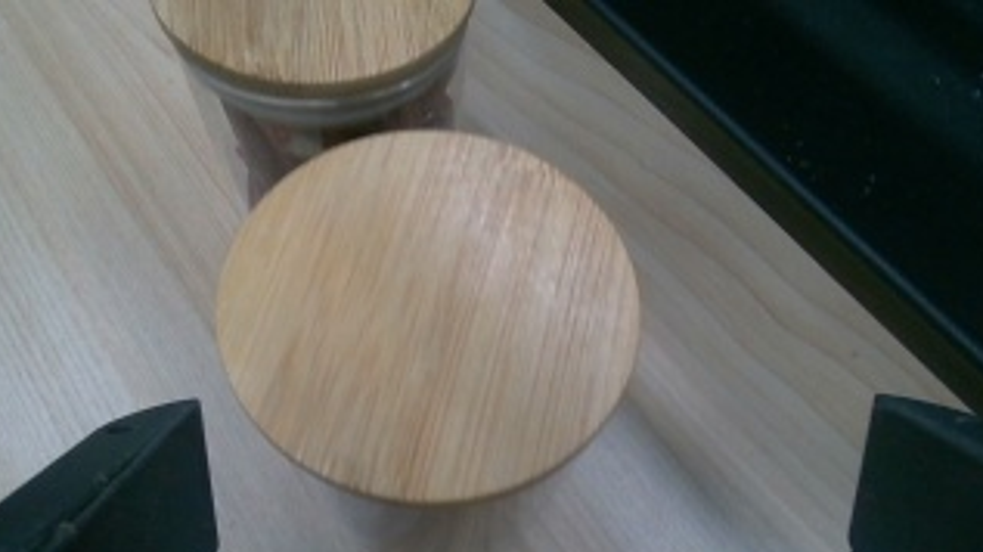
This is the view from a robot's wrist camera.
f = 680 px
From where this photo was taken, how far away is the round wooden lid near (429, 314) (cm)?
10.6 cm

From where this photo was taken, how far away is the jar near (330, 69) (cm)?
12.7 cm

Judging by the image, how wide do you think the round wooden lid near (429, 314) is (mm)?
65 mm

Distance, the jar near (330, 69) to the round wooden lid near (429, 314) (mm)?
56 mm

